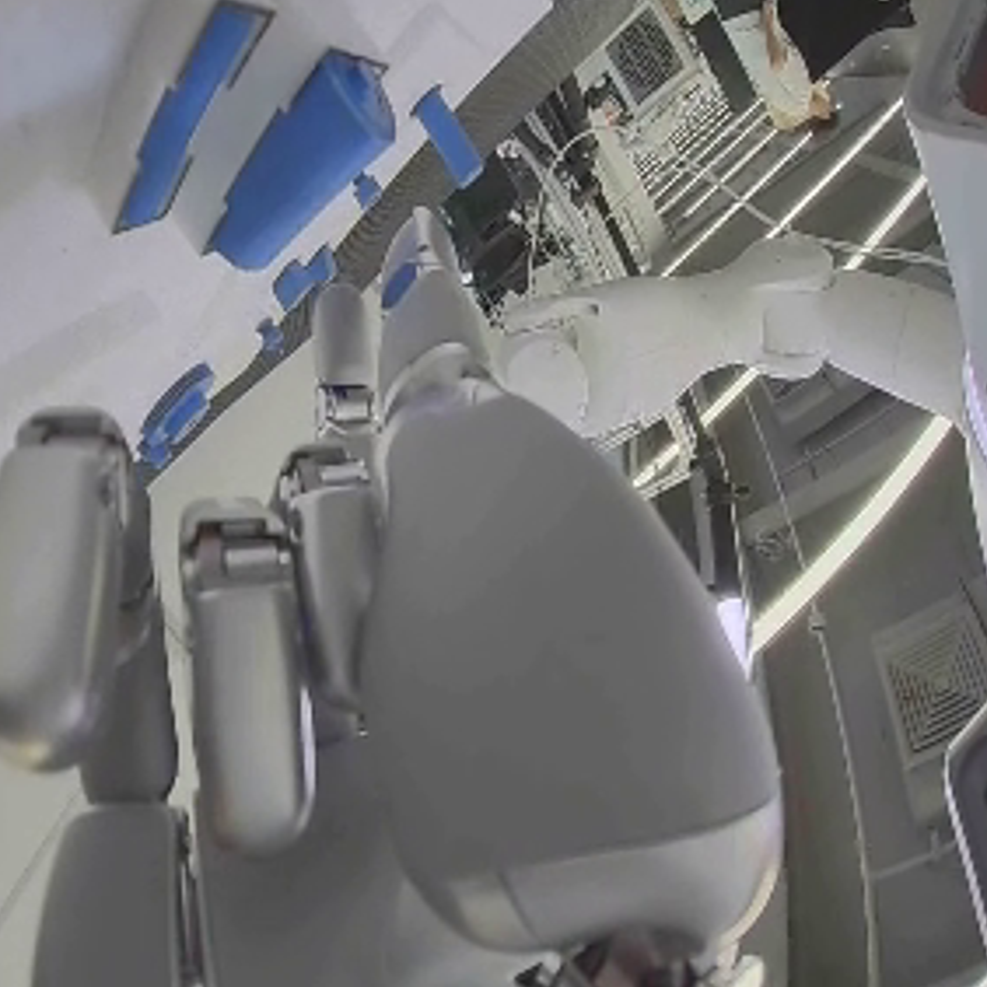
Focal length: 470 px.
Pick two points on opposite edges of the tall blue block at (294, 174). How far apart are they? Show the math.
True size ≈ 6.4 cm
Endpoints: (227, 257), (375, 75)
Apparent size = √((375 - 227)² + (257 - 75)²) = 235 px
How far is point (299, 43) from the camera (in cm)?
9.4
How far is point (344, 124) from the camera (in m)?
0.110
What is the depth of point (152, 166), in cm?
9.0
